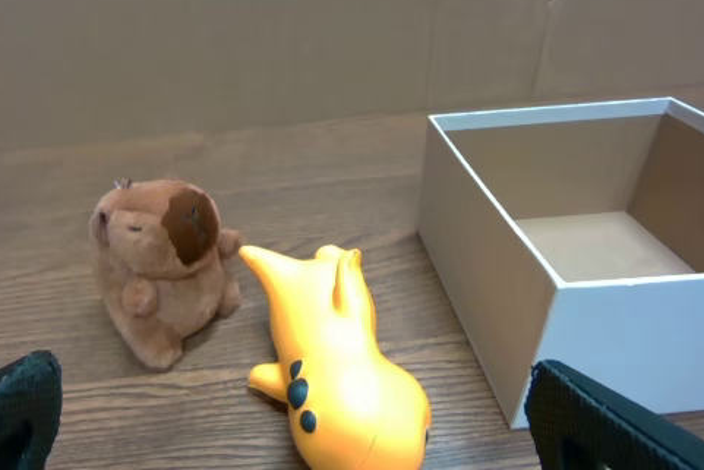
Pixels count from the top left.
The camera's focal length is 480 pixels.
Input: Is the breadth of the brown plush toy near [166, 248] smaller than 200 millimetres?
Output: yes
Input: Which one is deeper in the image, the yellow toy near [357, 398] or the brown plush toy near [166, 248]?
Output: It would be the brown plush toy.
